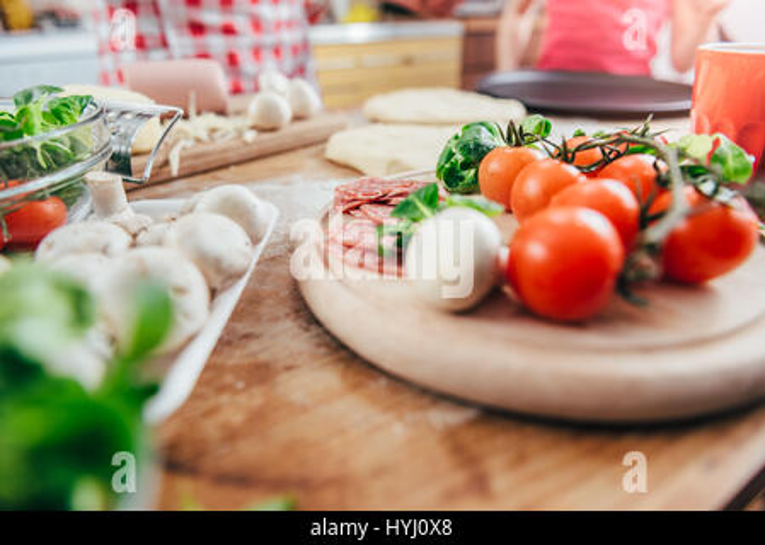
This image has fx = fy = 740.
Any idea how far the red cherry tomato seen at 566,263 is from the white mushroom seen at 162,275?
17.3 cm
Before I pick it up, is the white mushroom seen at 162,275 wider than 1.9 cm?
yes
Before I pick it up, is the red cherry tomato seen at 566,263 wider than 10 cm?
no
